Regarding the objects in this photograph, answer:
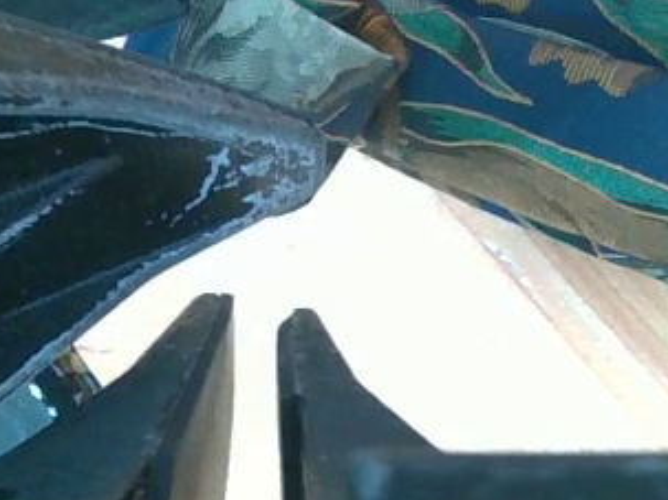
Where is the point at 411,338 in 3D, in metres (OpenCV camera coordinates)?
(0.016, 0.019, 0.208)

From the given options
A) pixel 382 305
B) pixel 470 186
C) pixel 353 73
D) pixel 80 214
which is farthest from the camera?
pixel 382 305

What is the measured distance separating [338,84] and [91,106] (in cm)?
6.1

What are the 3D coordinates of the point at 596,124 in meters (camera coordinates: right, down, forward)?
(0.044, -0.021, 0.161)

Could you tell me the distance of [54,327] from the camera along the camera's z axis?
120mm

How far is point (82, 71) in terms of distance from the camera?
96 millimetres

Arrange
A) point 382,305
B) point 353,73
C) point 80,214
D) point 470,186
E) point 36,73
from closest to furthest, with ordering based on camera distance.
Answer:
point 36,73, point 80,214, point 353,73, point 470,186, point 382,305

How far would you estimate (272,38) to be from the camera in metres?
0.15

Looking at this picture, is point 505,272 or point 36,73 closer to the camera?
point 36,73

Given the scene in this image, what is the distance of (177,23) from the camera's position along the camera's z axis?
6.45 inches

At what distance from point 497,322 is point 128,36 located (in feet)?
0.31

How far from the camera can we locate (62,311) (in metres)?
0.12

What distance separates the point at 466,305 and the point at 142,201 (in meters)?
0.10

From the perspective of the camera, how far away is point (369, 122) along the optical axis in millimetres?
189

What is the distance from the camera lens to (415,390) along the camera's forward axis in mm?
211

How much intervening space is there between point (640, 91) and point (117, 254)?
90 millimetres

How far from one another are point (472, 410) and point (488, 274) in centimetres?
3.1

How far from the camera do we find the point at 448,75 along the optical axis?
0.17 m

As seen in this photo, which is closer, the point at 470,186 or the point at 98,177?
the point at 98,177

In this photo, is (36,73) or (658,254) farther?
(658,254)

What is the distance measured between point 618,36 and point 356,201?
0.07 metres

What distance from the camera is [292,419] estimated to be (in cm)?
9.4

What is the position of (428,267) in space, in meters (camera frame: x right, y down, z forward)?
(0.020, 0.003, 0.202)
